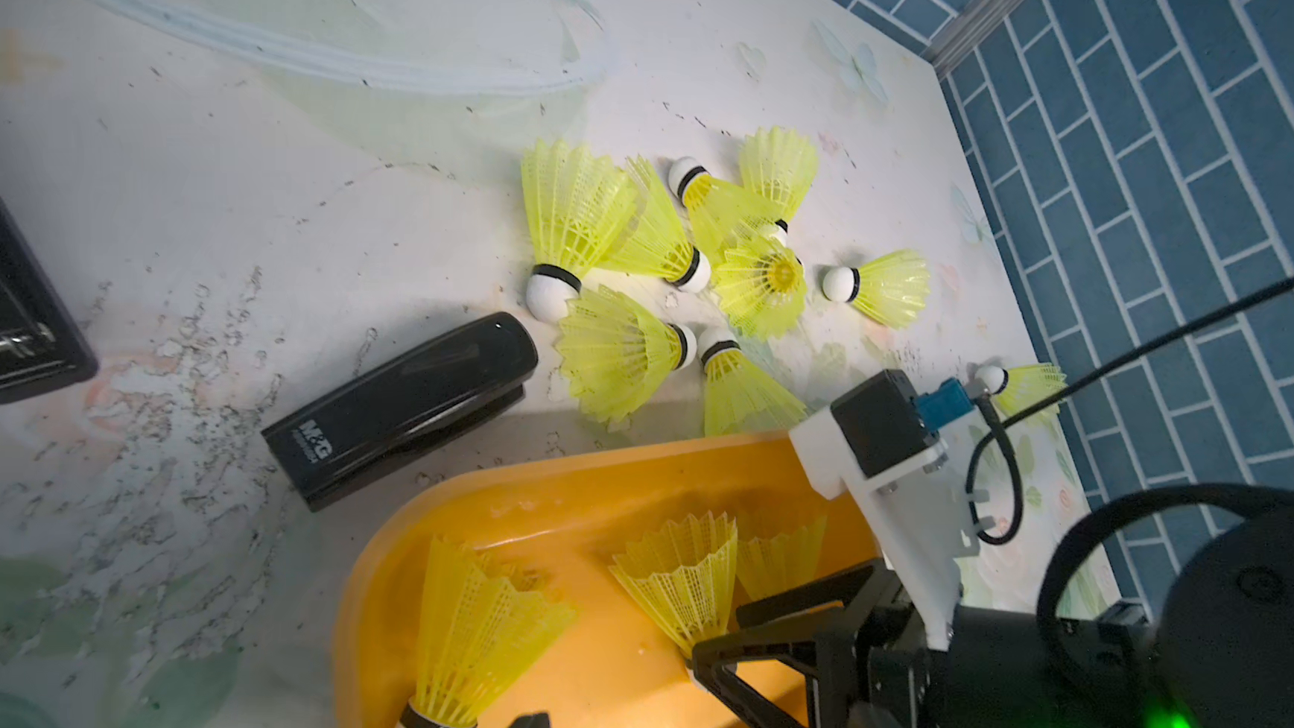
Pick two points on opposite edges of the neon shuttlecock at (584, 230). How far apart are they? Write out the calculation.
Real size ≈ 4.9 cm
Opposite edges: (529, 232), (624, 229)
Size in pixels = √((624 - 529)² + (232 - 229)²) = 95 px
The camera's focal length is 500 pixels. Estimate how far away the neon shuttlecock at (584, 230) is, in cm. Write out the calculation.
Depth = focal length · real size / size in pixels = 500 · 4.9 / 95 = 25.8 cm
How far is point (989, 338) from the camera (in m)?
0.57
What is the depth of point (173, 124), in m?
0.21
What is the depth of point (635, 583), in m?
0.24
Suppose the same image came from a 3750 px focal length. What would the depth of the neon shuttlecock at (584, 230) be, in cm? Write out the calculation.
Depth = focal length · real size / size in pixels = 3750 · 4.9 / 95 = 193.4 cm
